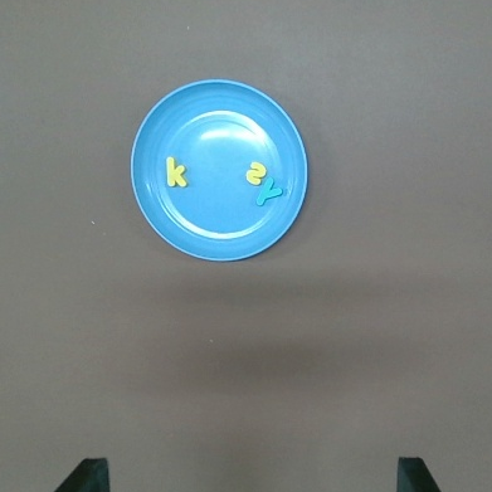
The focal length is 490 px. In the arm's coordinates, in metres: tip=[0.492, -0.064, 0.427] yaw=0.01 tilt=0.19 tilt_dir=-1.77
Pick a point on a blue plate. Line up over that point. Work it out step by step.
Blue plate: pixel (219, 159)
Where the gripper would land: (290, 237)
Gap right in the picture ≈ -0.080 m
Gap up in the picture ≈ 0.093 m
Picture right, in the arm's axes = (cos(yaw), sin(yaw)) = (cos(0.01), sin(0.01)) = (1.000, 0.010)
Picture up, in the arm's axes = (-sin(yaw), cos(yaw)) = (-0.010, 1.000)
Move = gap right * picture right + gap up * picture up = -0.080 * (1.000, 0.010) + 0.093 * (-0.010, 1.000) = (-0.081, 0.092) m
New position = tip + move = (0.492, -0.064) + (-0.081, 0.092) = (0.411, 0.028) m
Distance to move = sqrt((-0.081)^2 + 0.092^2) = 0.123 m
Lined up to begin with (within 0.02 m)? 0.123 >= 0.02, so no
